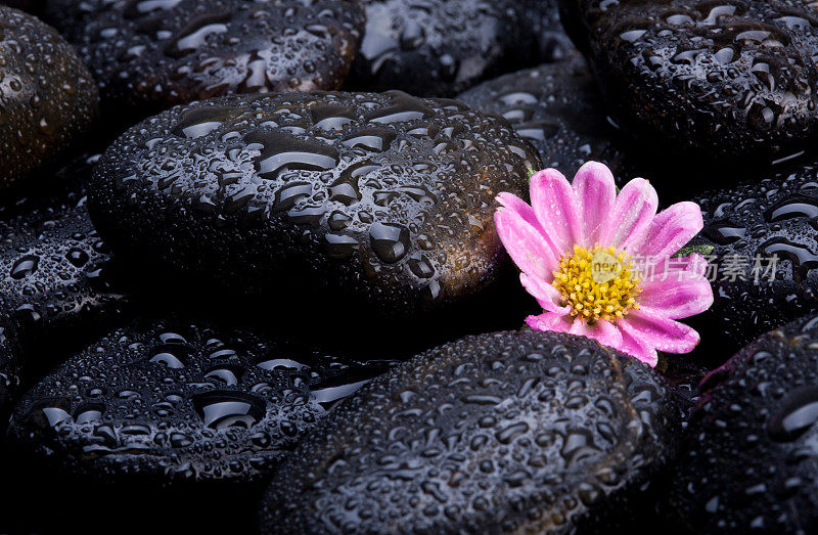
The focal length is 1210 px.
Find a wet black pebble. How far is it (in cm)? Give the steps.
Location: (316, 198)
Edge pixels: (89, 195), (525, 192)
Size in pixels = √((525 − 89)² + (195 − 192)²) = 436 px
Physical size ≈ 7.0 cm
Depth = focal length × physical size ÷ size in pixels = 1210 × 7.0 ÷ 436 = 19.4 cm
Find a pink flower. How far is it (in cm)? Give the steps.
Location: (607, 260)
Edge pixels: (499, 194), (697, 333)
Size in pixels = √((697 − 499)² + (333 − 194)²) = 242 px
Physical size ≈ 4.0 cm
Depth = focal length × physical size ÷ size in pixels = 1210 × 4.0 ÷ 242 = 20.0 cm
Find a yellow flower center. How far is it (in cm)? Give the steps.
Location: (597, 283)
Edge pixels: (556, 269), (636, 296)
Size in pixels = √((636 − 556)² + (296 − 269)²) = 84 px
Physical size ≈ 1.4 cm
Depth = focal length × physical size ÷ size in pixels = 1210 × 1.4 ÷ 84 = 20.2 cm
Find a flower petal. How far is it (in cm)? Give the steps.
Location: (556, 209)
Edge pixels: (543, 171), (570, 249)
Size in pixels = √((570 − 543)² + (249 − 171)²) = 83 px
Physical size ≈ 1.4 cm
Depth = focal length × physical size ÷ size in pixels = 1210 × 1.4 ÷ 83 = 20.4 cm
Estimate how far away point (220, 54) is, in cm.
23.3
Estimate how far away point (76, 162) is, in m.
0.236
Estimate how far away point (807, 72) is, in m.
0.210
